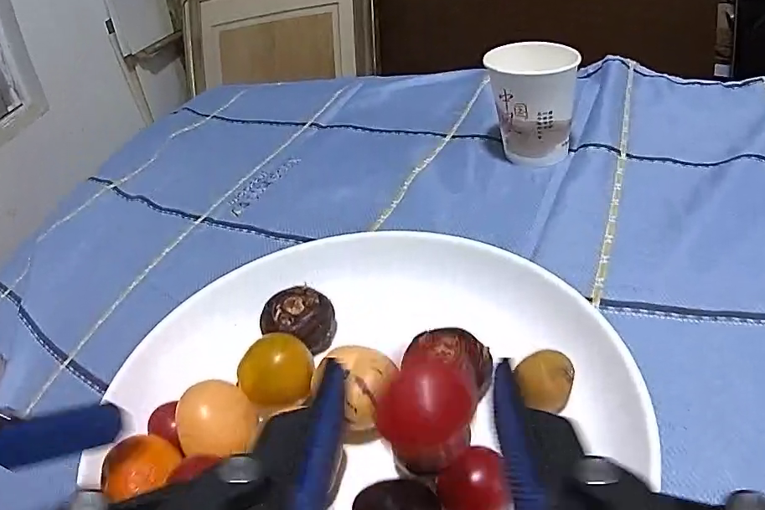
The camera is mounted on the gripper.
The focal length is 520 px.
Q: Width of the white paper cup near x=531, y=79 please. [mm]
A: Approximately 58 millimetres.
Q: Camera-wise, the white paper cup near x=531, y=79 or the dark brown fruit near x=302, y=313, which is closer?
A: The dark brown fruit.
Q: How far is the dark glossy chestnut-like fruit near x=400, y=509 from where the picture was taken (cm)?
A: Approximately 17.1 centimetres.
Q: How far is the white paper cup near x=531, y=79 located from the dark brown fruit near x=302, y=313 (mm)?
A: Approximately 221 millimetres.
